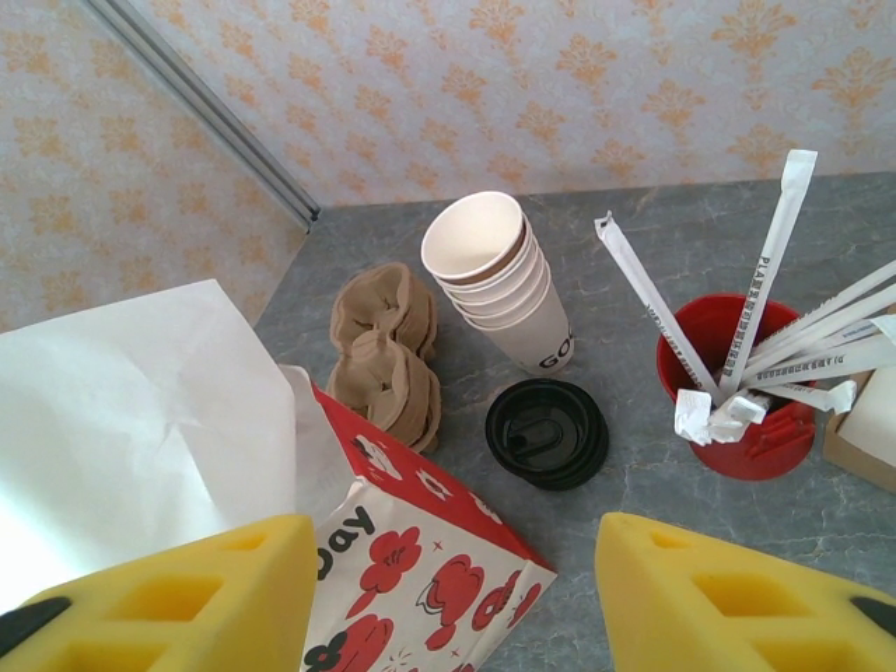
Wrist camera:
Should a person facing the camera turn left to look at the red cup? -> Yes.
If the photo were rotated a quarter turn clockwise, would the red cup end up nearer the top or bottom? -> Bottom.
